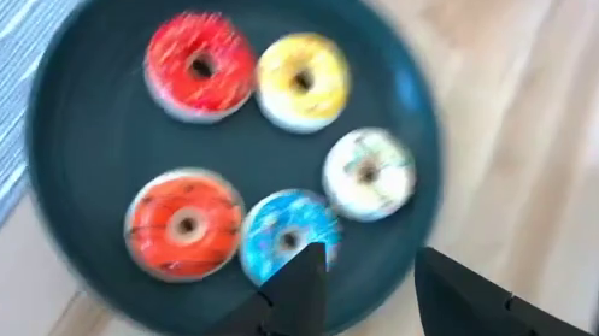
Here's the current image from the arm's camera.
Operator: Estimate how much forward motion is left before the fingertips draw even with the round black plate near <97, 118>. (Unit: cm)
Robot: Still 8.8 cm.
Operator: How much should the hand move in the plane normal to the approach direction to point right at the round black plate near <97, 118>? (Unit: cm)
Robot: The alignment correction needed for the round black plate near <97, 118> in gripper coordinates is 12.6 cm left and 2.6 cm up.
